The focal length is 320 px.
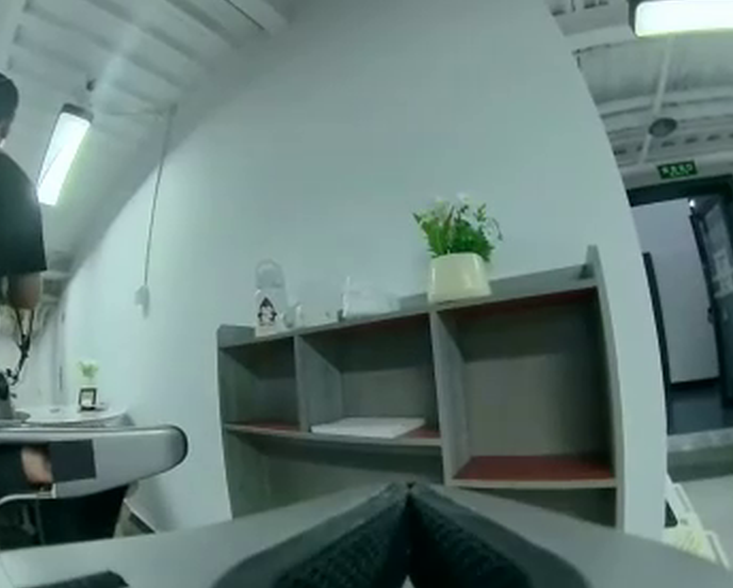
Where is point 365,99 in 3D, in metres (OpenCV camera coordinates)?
(-0.013, -0.544, 0.841)

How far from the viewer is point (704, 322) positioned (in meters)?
2.291

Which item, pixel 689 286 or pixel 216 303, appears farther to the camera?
pixel 689 286

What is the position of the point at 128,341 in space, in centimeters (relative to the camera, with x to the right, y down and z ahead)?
(-129.4, 22.8, 155.5)

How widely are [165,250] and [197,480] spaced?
1018mm

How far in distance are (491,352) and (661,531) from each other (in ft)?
1.448

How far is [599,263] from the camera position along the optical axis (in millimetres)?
364

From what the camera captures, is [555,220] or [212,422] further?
[212,422]

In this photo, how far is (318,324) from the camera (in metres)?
0.617

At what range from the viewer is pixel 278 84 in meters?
1.127

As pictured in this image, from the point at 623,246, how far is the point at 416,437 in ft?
1.562

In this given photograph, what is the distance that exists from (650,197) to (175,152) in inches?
150.44

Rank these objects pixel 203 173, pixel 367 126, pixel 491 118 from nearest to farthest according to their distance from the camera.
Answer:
pixel 491 118 → pixel 367 126 → pixel 203 173

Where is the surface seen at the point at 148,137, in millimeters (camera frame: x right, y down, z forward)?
(-1531, -1109, 1980)

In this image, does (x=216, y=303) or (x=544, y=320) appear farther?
(x=216, y=303)

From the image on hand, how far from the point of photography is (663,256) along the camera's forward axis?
8.654 feet

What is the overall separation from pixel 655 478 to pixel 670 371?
344.4 cm

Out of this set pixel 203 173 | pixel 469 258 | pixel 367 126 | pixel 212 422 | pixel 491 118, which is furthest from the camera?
pixel 203 173

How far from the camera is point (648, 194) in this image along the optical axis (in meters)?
2.392

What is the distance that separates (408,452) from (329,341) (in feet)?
0.965

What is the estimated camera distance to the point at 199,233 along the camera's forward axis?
4.059 ft

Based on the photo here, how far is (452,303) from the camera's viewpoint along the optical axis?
468mm

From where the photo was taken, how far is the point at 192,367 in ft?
3.677
